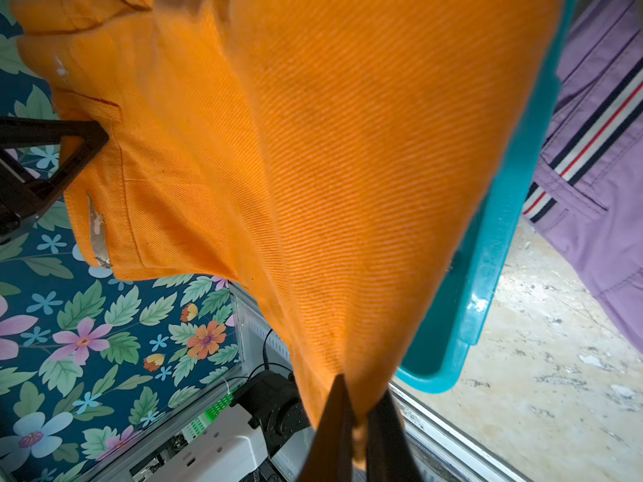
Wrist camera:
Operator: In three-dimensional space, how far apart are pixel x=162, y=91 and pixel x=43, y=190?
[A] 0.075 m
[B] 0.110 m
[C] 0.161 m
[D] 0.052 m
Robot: [B]
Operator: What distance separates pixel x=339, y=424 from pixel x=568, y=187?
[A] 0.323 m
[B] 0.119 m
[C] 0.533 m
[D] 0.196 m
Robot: [D]
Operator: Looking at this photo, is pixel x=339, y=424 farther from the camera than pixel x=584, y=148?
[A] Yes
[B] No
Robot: [B]
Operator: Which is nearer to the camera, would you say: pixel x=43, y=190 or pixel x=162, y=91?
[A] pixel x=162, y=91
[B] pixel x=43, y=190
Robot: [A]
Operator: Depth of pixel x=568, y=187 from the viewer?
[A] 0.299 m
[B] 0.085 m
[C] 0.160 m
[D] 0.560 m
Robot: [C]
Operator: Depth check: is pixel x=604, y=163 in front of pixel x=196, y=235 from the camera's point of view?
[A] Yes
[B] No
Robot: [A]
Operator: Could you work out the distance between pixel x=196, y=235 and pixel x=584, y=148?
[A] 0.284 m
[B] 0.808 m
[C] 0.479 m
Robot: [A]
